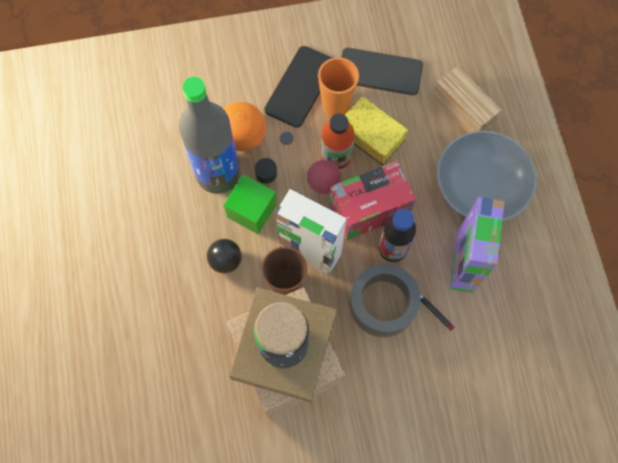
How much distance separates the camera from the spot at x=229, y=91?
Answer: 1.37 metres
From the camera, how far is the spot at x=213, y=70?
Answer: 1.38 metres
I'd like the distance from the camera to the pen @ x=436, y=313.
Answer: 1.23 metres
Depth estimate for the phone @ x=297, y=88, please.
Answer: 1.36 metres
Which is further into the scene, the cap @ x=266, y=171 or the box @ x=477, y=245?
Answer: The cap
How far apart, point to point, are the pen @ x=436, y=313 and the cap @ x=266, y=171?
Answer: 0.36 metres
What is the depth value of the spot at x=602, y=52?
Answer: 2.30 metres
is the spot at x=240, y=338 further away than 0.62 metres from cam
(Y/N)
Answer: Y
